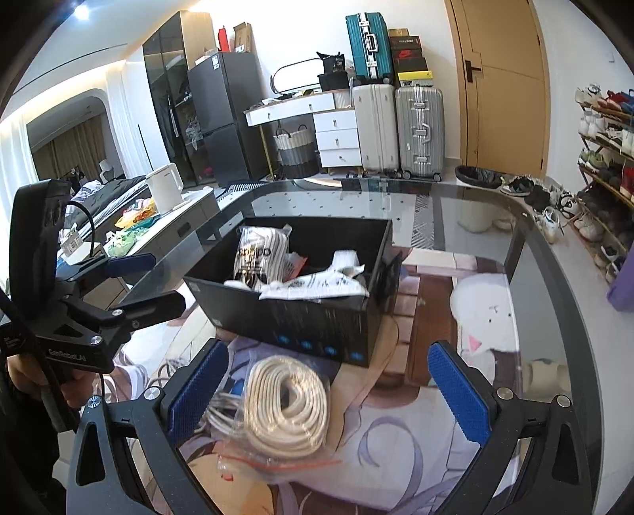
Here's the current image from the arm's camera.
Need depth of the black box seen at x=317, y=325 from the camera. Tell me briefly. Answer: The estimated depth of the black box seen at x=317, y=325 from the camera is 17.3 centimetres.
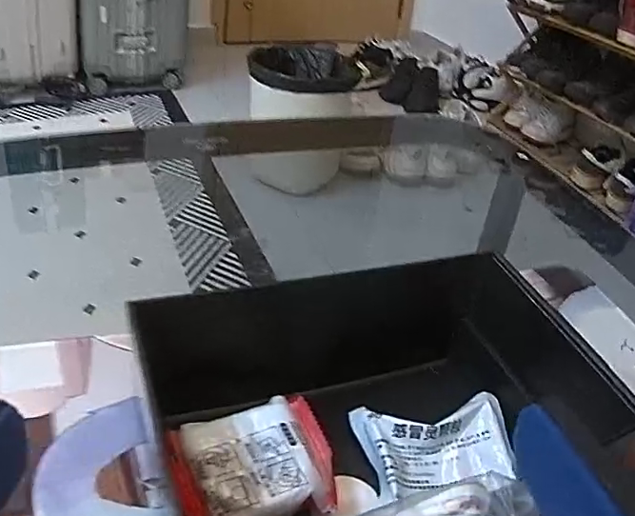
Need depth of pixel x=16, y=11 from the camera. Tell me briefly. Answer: The estimated depth of pixel x=16, y=11 from the camera is 148.9 centimetres.
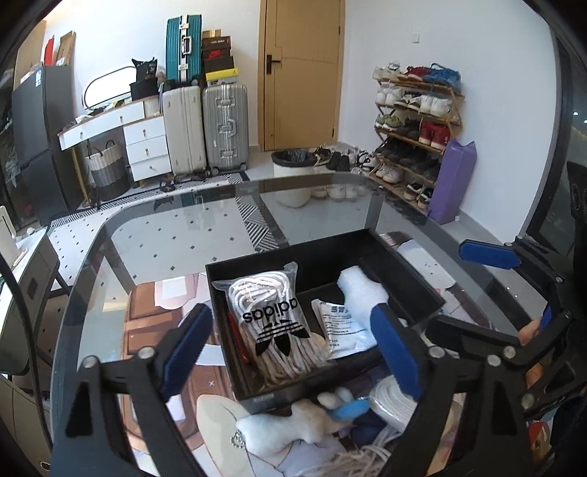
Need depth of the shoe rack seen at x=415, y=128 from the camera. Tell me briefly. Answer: The estimated depth of the shoe rack seen at x=415, y=128 from the camera is 127.9 centimetres.
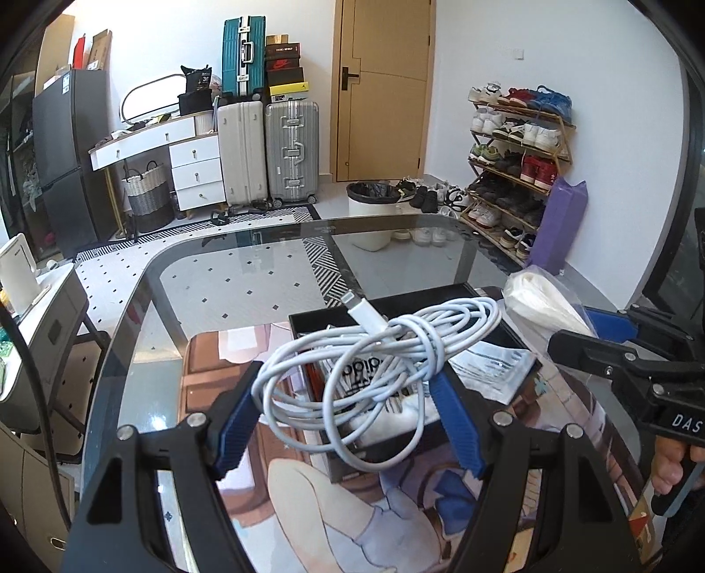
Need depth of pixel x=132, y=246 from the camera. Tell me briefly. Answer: The estimated depth of pixel x=132, y=246 from the camera is 136.7 centimetres.
